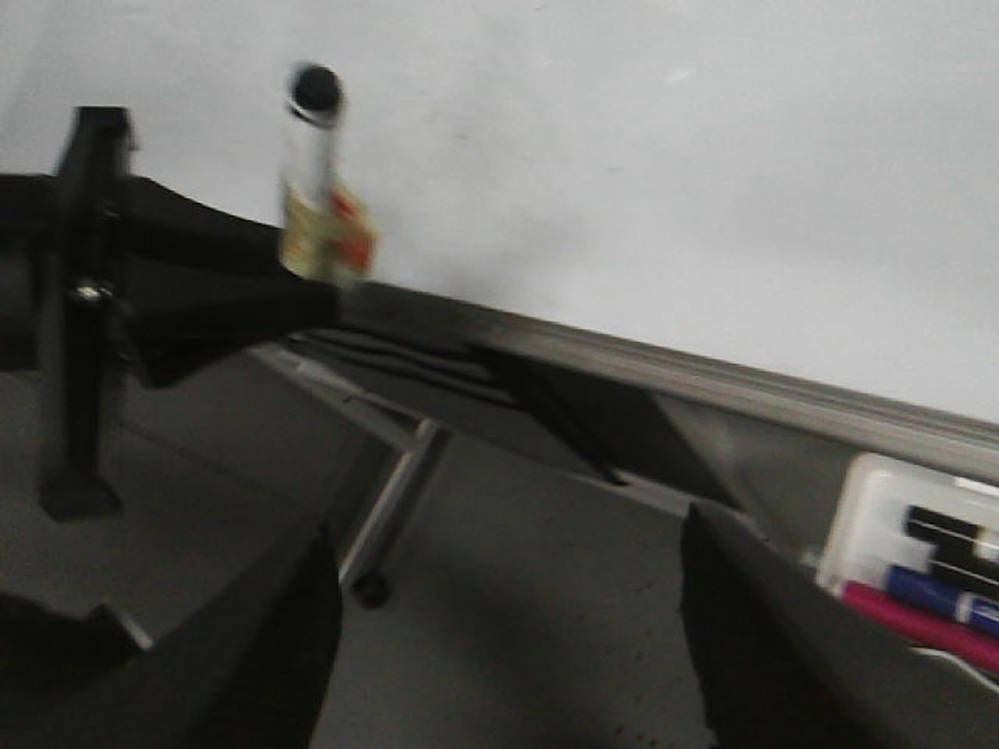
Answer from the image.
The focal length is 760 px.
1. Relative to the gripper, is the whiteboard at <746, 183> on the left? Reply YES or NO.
NO.
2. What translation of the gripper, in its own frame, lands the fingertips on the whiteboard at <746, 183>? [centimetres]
Right: 8.1 cm, up: 3.6 cm, forward: 15.7 cm.
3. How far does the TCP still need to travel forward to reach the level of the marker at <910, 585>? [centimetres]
20.1 cm.
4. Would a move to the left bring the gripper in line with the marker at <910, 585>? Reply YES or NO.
NO.
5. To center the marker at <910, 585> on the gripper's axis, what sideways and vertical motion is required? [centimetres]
Right: 19.3 cm, down: 15.7 cm.
